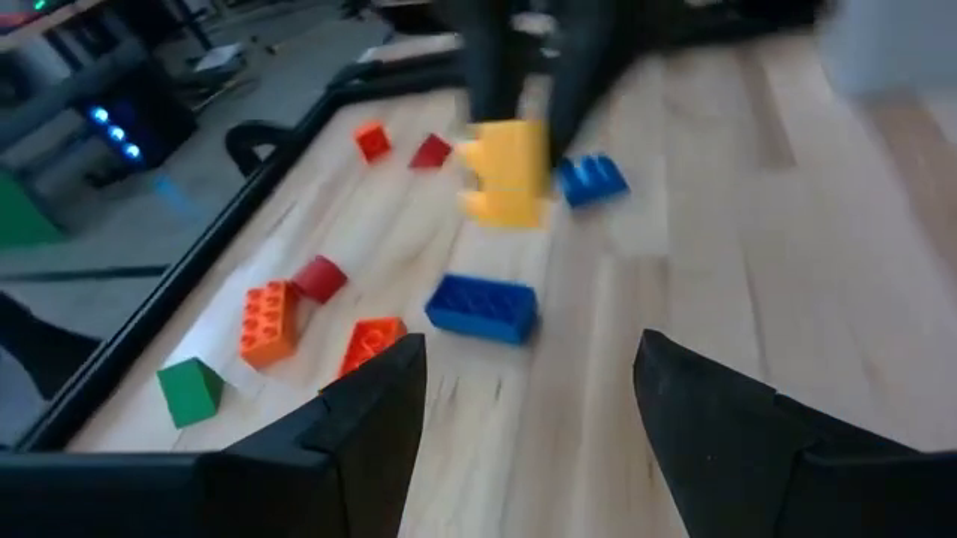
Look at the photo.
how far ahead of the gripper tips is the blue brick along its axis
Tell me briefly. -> 17.6 centimeters more.
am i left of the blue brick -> nope
